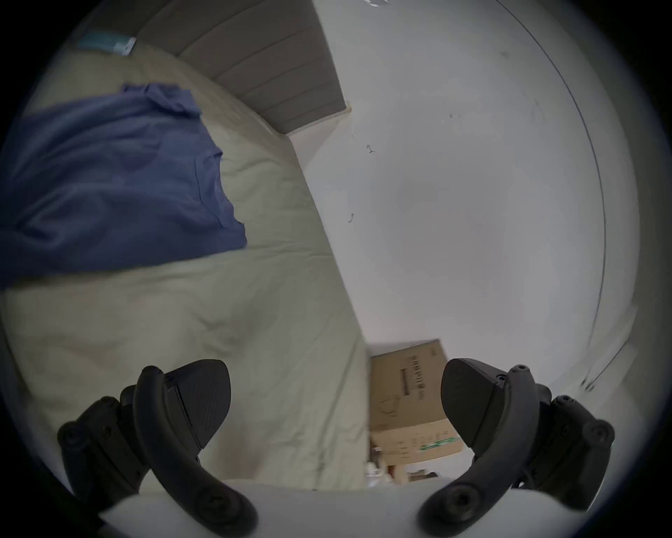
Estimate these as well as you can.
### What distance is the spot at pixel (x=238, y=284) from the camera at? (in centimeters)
Close to 32.6 cm.

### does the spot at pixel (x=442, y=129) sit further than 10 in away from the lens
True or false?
true

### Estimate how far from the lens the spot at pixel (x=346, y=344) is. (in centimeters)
The spot at pixel (x=346, y=344) sits about 73.1 cm away.

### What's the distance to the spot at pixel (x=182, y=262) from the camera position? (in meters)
Around 0.226 m.

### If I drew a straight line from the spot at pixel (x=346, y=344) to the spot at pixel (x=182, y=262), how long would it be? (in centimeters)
Around 64.0 cm.

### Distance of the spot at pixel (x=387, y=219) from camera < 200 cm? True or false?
true

